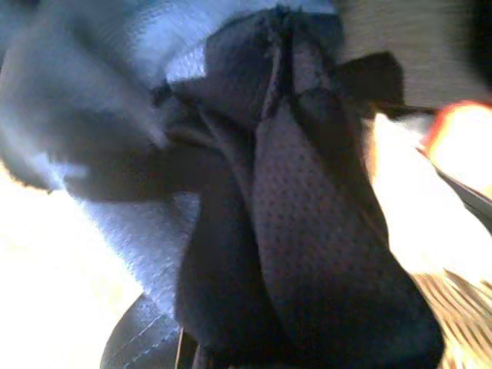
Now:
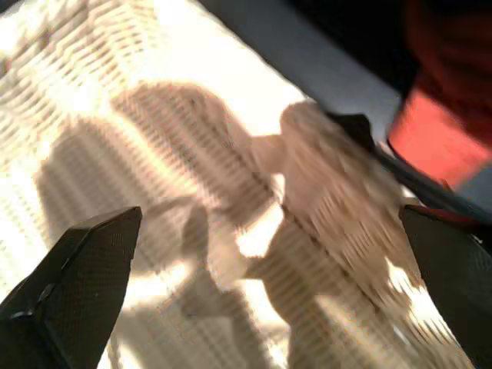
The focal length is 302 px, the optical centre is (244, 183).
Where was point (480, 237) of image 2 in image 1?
on the gripper
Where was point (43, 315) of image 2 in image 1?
on the gripper
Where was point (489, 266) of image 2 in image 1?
on the gripper
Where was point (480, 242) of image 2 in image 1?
on the gripper
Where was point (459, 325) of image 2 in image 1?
on the gripper
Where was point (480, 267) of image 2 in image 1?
on the gripper
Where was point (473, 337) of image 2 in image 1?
on the gripper
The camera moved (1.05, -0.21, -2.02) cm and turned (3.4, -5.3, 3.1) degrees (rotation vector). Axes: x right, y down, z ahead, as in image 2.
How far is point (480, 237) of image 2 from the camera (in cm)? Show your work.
Match in image 1: it moves with the camera, so can't triangulate
Depth by eye ~ 7.5 cm
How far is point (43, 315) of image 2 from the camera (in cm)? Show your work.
Match in image 1: it moves with the camera, so can't triangulate
Depth by eye ~ 5.5 cm
